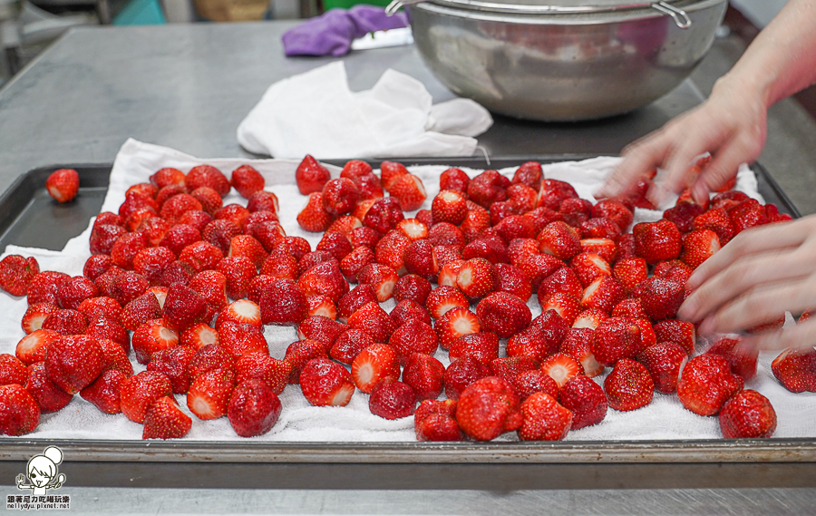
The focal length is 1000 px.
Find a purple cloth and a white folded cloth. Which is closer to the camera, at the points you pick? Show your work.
Purple cloth: pixel (338, 30), depth ≈ 104.0 cm
White folded cloth: pixel (359, 119), depth ≈ 85.1 cm
Depths: 85.1 < 104.0
Closer to the camera: white folded cloth
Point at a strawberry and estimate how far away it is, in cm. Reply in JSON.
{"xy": [489, 408], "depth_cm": 53.5}
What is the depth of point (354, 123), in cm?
84.9
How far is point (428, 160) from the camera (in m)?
0.804
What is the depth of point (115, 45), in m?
1.101
